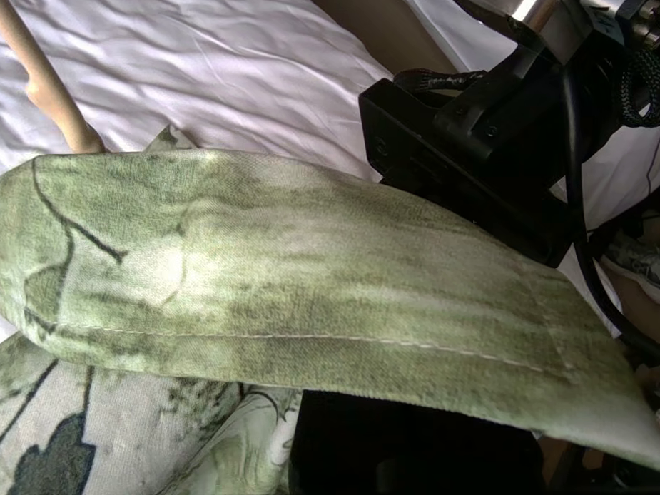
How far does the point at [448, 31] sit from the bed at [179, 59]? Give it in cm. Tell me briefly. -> That's roughly 73.5 cm.
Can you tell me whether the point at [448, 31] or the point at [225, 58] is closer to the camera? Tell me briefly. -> The point at [225, 58] is in front.
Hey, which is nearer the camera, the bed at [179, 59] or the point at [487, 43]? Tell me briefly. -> Pretty sure it's the bed at [179, 59].
